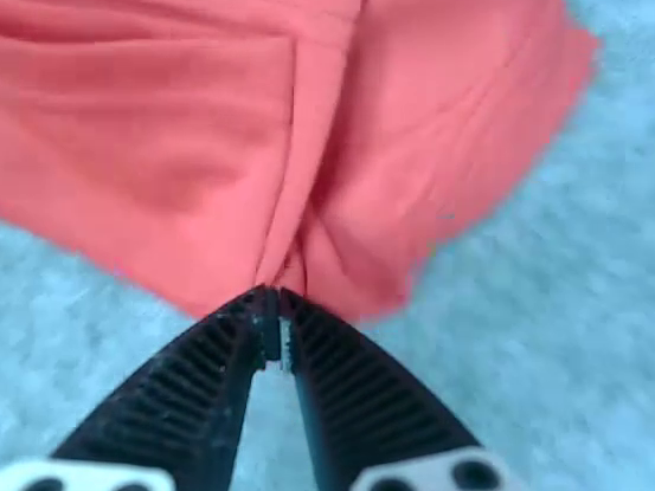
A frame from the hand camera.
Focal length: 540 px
Of the two, the spot at (x=625, y=318) and the red shirt seen at (x=179, y=107), which one is farther back? Reply in plain English.

the spot at (x=625, y=318)

I'm trying to tell which is farther from the camera, the spot at (x=410, y=176) or the spot at (x=283, y=426). Reply in plain English.

The spot at (x=283, y=426).

From where this photo was taken, how far away is the spot at (x=284, y=170)? Reply in plain English.

The spot at (x=284, y=170) sits about 154 millimetres away.

Camera-to-spot at (x=191, y=282) range? Reply in plain English.

About 165 millimetres.

